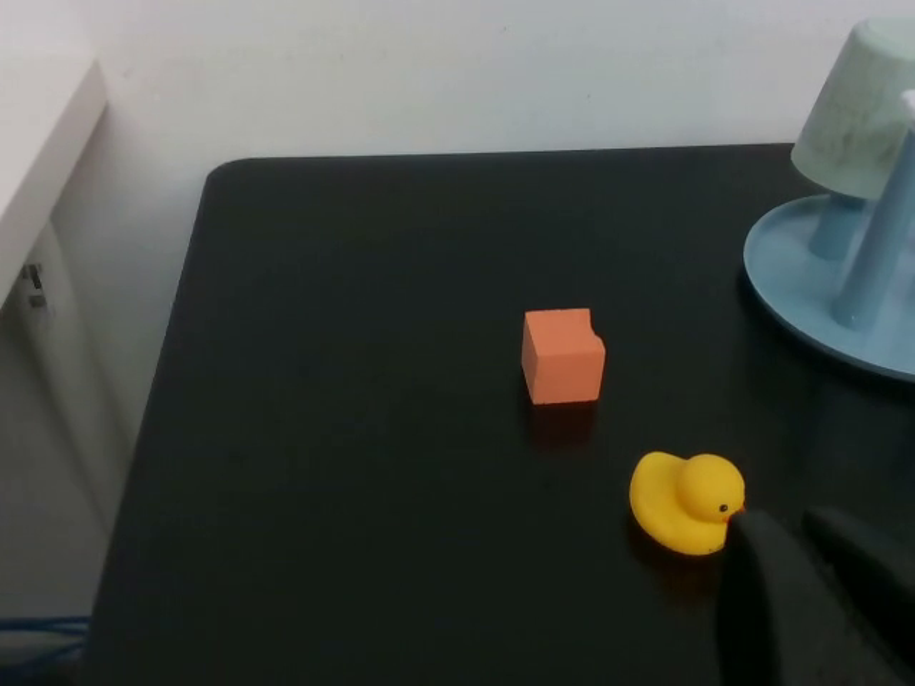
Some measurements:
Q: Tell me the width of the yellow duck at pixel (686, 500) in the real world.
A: ~52 millimeters
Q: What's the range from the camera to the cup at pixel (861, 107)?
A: ~526 millimeters
